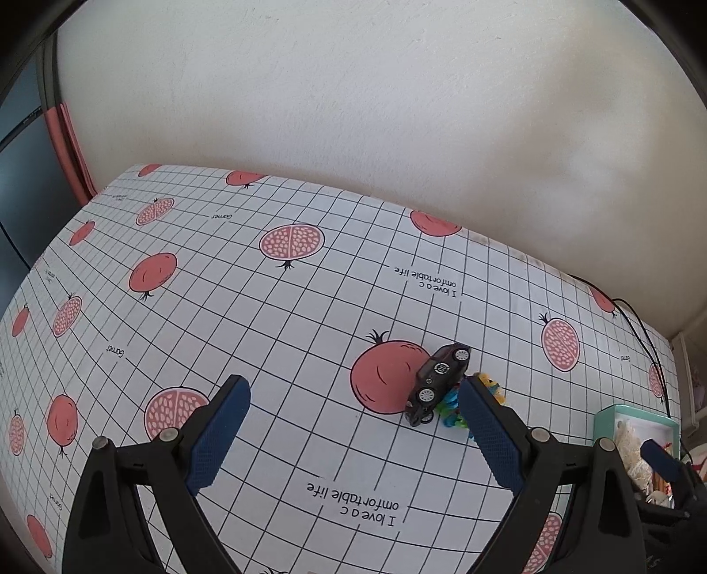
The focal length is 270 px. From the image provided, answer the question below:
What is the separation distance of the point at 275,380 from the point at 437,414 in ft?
0.43

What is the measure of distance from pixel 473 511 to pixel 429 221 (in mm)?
315

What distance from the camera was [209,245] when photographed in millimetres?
284

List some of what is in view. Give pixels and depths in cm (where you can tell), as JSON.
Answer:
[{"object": "small black toy car", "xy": [439, 379], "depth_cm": 18.0}, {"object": "teal box", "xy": [632, 420]}]

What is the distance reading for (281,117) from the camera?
0.35m

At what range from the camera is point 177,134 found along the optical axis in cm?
42.6

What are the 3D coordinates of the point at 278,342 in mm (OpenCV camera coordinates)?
(-63, 32, 223)

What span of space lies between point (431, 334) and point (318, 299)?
0.353 feet

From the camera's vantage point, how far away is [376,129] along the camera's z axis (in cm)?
32.9

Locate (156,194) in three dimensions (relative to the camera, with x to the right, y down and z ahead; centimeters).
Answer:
(-34.2, -19.2, 35.3)

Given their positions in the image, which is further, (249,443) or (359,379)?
(359,379)

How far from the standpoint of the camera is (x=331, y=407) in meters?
0.20

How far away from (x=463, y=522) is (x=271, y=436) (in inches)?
6.41

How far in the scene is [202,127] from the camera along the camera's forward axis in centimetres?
40.1

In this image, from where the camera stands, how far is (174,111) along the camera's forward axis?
383mm

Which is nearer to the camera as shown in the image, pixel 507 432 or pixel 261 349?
pixel 507 432

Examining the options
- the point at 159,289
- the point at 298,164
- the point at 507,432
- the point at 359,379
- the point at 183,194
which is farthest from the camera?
the point at 298,164

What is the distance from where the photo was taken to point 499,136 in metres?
0.27
